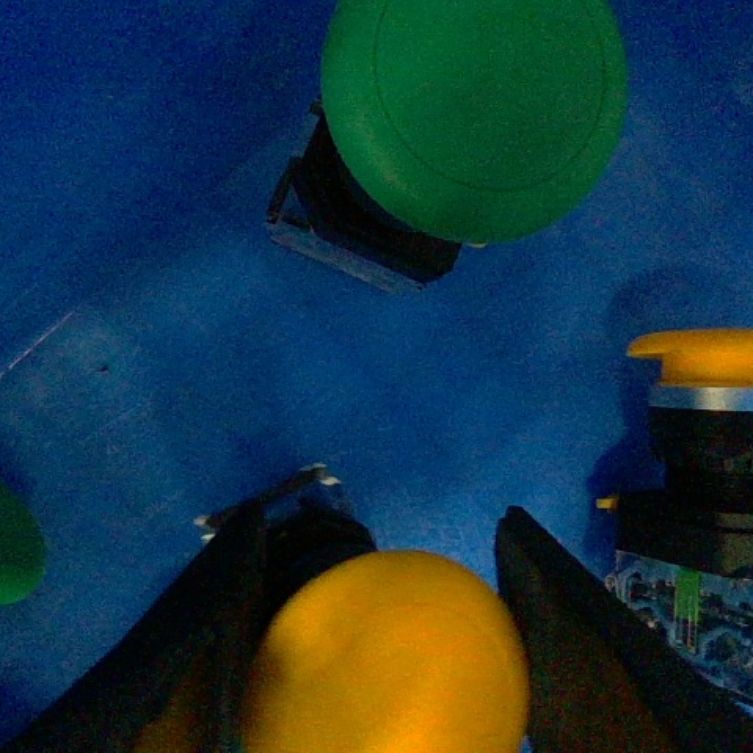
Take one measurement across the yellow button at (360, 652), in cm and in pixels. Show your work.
Actual size ~ 3.3 cm
Edges: (259, 652), (523, 652)
Size in pixels = 523 - 259 = 264 px
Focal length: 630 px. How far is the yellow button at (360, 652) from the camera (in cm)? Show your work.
Depth = focal length * actual size / size in pixels = 630 * 3.3 / 264 = 7.9 cm
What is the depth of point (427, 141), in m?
0.071
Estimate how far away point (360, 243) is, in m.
0.115
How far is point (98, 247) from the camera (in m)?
0.128
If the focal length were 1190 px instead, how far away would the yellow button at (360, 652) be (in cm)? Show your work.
Depth = focal length * actual size / size in pixels = 1190 * 3.3 / 264 = 14.9 cm
